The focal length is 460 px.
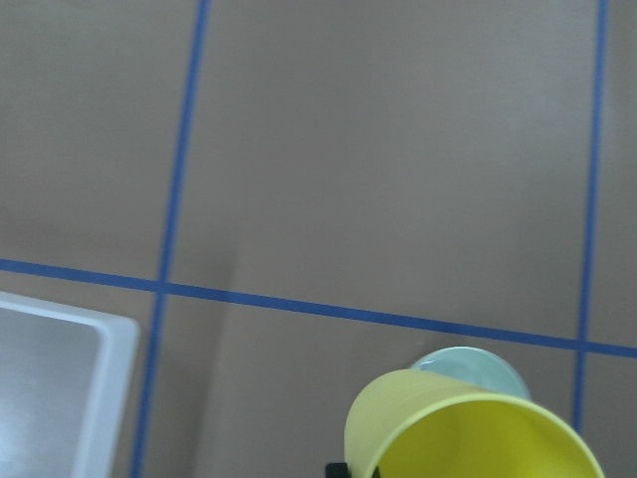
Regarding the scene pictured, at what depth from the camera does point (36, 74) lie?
418 millimetres

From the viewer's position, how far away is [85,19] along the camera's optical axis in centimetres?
42.5

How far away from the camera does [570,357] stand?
443mm

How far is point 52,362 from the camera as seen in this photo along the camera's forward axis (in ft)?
1.318

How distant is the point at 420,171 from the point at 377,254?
0.090m

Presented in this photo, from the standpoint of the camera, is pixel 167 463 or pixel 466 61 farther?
pixel 466 61

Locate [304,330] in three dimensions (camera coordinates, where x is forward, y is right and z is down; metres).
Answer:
(0.423, -0.014, 0.081)

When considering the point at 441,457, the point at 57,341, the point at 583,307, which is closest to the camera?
the point at 441,457

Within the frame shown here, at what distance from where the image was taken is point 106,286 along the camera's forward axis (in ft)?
1.346

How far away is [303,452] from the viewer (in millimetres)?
416

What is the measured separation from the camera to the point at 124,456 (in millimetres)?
402

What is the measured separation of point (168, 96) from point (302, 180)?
14.5cm

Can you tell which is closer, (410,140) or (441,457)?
(441,457)

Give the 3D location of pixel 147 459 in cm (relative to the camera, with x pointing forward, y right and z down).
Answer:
(40.3, -14.9, 19.0)

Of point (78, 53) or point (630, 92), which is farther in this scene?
point (630, 92)

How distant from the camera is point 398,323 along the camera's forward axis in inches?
16.95

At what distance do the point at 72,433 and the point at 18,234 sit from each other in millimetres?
180

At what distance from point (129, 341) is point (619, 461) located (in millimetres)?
472

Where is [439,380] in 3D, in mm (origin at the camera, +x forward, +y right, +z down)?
(216, 56, 65)

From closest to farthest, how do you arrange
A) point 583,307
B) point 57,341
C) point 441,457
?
point 441,457, point 57,341, point 583,307

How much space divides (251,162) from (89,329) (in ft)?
0.676

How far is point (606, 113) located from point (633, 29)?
97 millimetres

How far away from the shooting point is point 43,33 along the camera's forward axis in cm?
42.1
